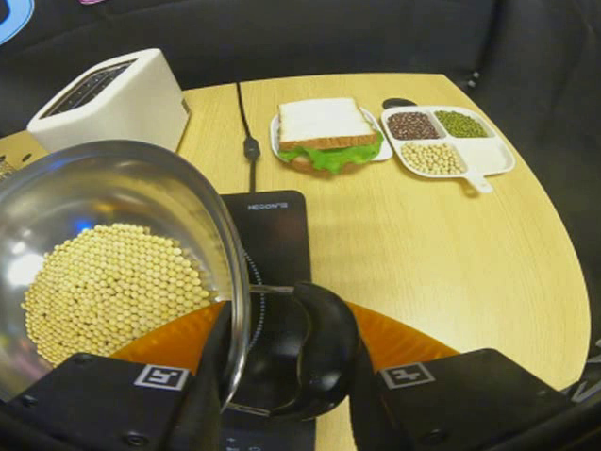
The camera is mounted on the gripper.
Q1. Please give distance of pixel (153, 63) from the divided dish at (445, 142). Roughly is fine. Don't use digits.
A1. Thirty-seven centimetres.

Q2. Distance from camera: which is greater, pixel (251, 30) or the divided dish at (445, 142)?
A2. Pixel (251, 30).

Q3. Which is at less depth: pixel (360, 380) or pixel (351, 22)?
A3. Pixel (360, 380).

Q4. Pixel (153, 63) and pixel (119, 30): which is further from the camera?
A4. Pixel (119, 30).

Q5. Please report the distance between the lens and pixel (67, 297). Roughly is fine. Don't use digits.
A5. Sixteen centimetres.

Q6. Pixel (292, 184) is how far from the camera? Roughly is fine. Don't use digits.
A6. Thirty centimetres.

Q7. Measure pixel (251, 30) to pixel (292, 184), straight line. Roughly is fine. Don't use digits.
A7. Forty-three centimetres.

Q8. how far away is pixel (119, 30) from pixel (351, 22)
Roughly is fine. Don't use digits.
A8. Fifty centimetres.

